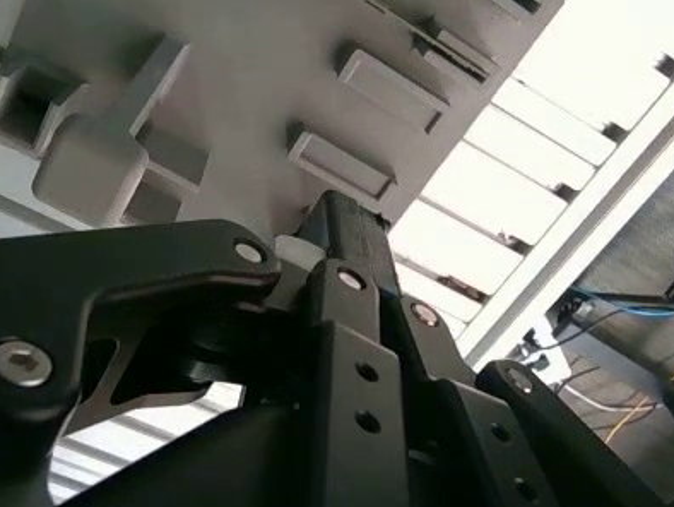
Q: How far is the surface at (x=313, y=357) from the surface at (x=553, y=345)?
(A) 621 millimetres
(B) 911 millimetres
(C) 1337 millimetres
A: C
Q: Tell me the distance between the surface at (x=440, y=208) and the surface at (x=156, y=399).
(A) 290 millimetres
(B) 511 millimetres
(C) 901 millimetres
(D) 1589 millimetres
A: A
Q: Could you estimate how far the surface at (x=156, y=399) is from the camera?
(A) 209 millimetres
(B) 110 millimetres
A: B
Q: What is the distance between the surface at (x=53, y=59) and the surface at (x=616, y=427), measured point to point?
(A) 4993 millimetres
(B) 2774 millimetres
(C) 856 millimetres
(D) 1541 millimetres
A: D
Q: Say which is nearer to the lens: the surface at (x=553, y=345) or the surface at (x=53, y=59).
(A) the surface at (x=553, y=345)
(B) the surface at (x=53, y=59)
A: B
Q: How far is the surface at (x=67, y=105) from me, looking through this camera?
(A) 591 millimetres
(B) 312 millimetres
A: B
Q: From this vantage point, how far off is the surface at (x=616, y=427)?
(A) 1564 millimetres
(B) 1094 millimetres
(C) 765 millimetres
(D) 535 millimetres
A: A
